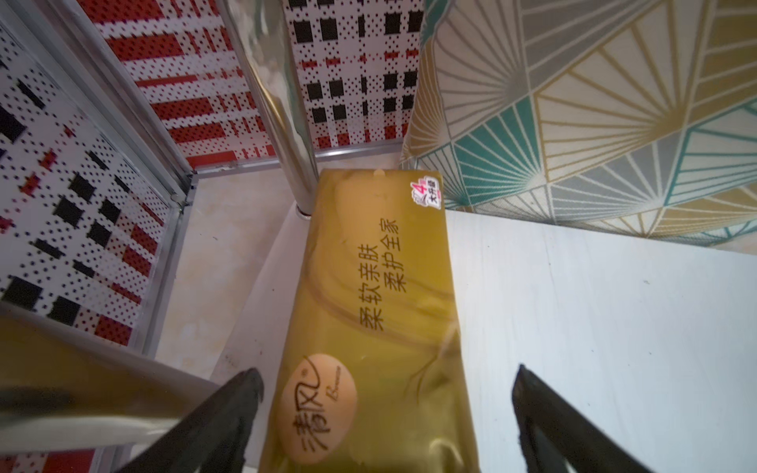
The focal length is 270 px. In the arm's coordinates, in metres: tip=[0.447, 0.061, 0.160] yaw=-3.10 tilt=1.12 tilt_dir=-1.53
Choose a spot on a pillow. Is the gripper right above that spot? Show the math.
Pillow: pixel (593, 103)
Spot straight below the gripper: (382, 387)
Error right in the picture ~ 0.120 m
Error up in the picture ~ 0.127 m
Picture right, in the arm's axes = (cos(yaw), sin(yaw)) = (cos(-3.10), sin(-3.10)) = (-0.999, -0.042)
Picture up, in the arm's axes = (-sin(yaw), cos(yaw)) = (0.042, -0.999)
Move = error right * picture right + error up * picture up = 0.120 * (-0.999, -0.042) + 0.127 * (0.042, -0.999) = (-0.115, -0.132) m
New position = tip + move = (0.447, 0.061) + (-0.115, -0.132) = (0.332, -0.071) m
Distance to move = sqrt((-0.115)**2 + (-0.132)**2) = 0.175 m
Lined up (within 0.02 m)? 0.175 >= 0.02, so no
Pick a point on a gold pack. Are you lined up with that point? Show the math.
Gold pack: pixel (377, 306)
Spot straight below the gripper: (382, 387)
Error right in the picture ~ -0.002 m
Error up in the picture ~ 0.029 m
Picture right, in the arm's axes = (cos(yaw), sin(yaw)) = (cos(-3.10), sin(-3.10)) = (-0.999, -0.042)
Picture up, in the arm's axes = (-sin(yaw), cos(yaw)) = (0.042, -0.999)
Move = error right * picture right + error up * picture up = -0.002 * (-0.999, -0.042) + 0.029 * (0.042, -0.999) = (0.003, -0.029) m
New position = tip + move = (0.447, 0.061) + (0.003, -0.029) = (0.450, 0.032) m
Distance to move = sqrt(0.003**2 + (-0.029)**2) = 0.029 m
Lined up (within 0.02 m)? 0.029 >= 0.02, so no
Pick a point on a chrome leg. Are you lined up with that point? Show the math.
Chrome leg: pixel (282, 122)
Spot straight below the gripper: (382, 387)
Error right in the picture ~ -0.065 m
Error up in the picture ~ 0.144 m
Picture right, in the arm's axes = (cos(yaw), sin(yaw)) = (cos(-3.10), sin(-3.10)) = (-0.999, -0.042)
Picture up, in the arm's axes = (-sin(yaw), cos(yaw)) = (0.042, -0.999)
Move = error right * picture right + error up * picture up = -0.065 * (-0.999, -0.042) + 0.144 * (0.042, -0.999) = (0.071, -0.141) m
New position = tip + move = (0.447, 0.061) + (0.071, -0.141) = (0.518, -0.080) m
Distance to move = sqrt(0.071**2 + (-0.141)**2) = 0.158 m
Lined up (within 0.02 m)? 0.158 >= 0.02, so no
